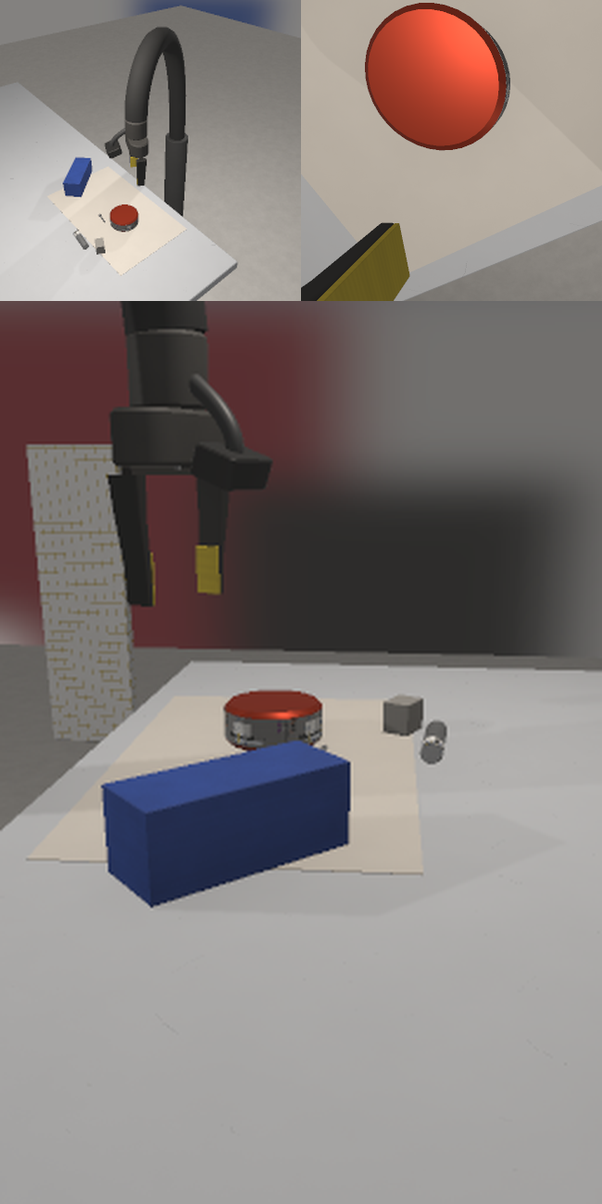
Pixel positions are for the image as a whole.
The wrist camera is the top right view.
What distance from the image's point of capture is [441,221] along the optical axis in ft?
0.819

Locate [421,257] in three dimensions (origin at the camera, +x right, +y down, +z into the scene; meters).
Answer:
(-0.022, 0.094, 0.264)

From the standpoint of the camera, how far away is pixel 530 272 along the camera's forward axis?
120.2 centimetres

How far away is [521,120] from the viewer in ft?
0.685

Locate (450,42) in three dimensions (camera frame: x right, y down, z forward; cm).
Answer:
(0.3, -6.1, 17.7)

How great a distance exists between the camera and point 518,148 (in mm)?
215

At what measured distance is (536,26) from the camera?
19.1 cm

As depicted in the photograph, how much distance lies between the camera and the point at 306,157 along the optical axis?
26.7 centimetres

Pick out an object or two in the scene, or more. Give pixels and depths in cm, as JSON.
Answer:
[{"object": "can", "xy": [436, 76], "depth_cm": 18.4}]

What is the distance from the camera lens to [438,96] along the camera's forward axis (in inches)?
7.36

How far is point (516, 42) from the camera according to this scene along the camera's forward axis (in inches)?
7.79
